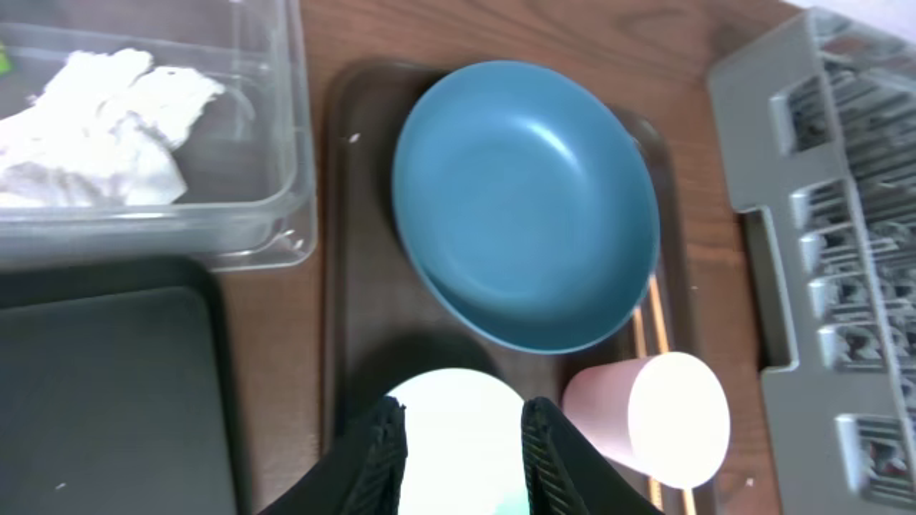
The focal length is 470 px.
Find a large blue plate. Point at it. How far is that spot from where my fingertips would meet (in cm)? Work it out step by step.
Where the fingertips would meet: at (457, 422), depth ≈ 9.5 cm
Large blue plate: at (525, 209), depth ≈ 35.9 cm
Forward = object depth − fingertip depth = 35.9 − 9.5 = 26.4 cm
Right of the fingertips ≈ 5.0 cm
Down from the fingertips ≈ -7.1 cm
Total distance = √(forward² + right² + down²) = √(26.4² + 5.0² + (-7.1)²) = 27.8 cm
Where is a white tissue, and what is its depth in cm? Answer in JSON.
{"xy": [88, 143], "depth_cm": 23.6}
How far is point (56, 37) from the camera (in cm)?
25.5
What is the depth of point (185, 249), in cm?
25.6
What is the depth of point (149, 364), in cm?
24.6
